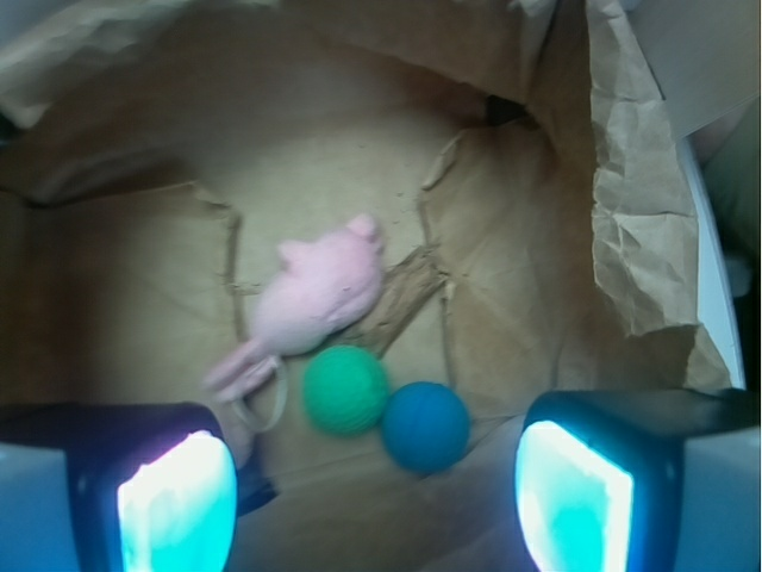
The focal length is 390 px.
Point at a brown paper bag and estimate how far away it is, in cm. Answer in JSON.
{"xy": [618, 228], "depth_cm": 11.3}
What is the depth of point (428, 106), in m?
0.202
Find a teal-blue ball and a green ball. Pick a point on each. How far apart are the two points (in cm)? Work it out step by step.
Teal-blue ball: at (425, 426), depth ~ 16.4 cm
Green ball: at (343, 390), depth ~ 16.5 cm
Offset in the image plane ~ 3.8 cm
Depth offset = 16.5 - 16.4 = 0.1 cm
Distance = sqrt(offset in the image plane**2 + depth offset**2) = sqrt(3.8**2 + 0.1**2) = 3.8 cm
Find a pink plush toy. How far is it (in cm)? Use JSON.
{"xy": [317, 298], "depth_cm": 16.3}
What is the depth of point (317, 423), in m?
0.171
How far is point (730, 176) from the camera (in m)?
0.223
